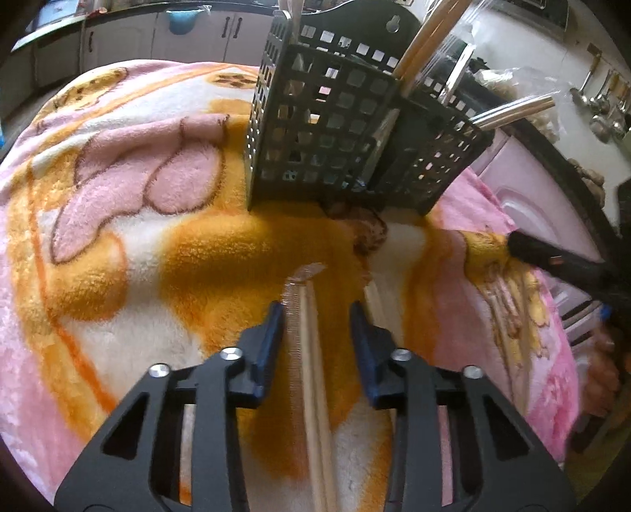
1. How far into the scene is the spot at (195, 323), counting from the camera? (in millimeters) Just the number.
101
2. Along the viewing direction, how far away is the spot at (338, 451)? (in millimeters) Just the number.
85
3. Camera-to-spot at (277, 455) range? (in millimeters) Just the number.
77
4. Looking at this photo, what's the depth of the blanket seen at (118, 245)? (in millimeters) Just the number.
102
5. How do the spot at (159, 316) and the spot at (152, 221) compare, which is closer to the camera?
spot at (159, 316)
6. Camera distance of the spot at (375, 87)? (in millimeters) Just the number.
103
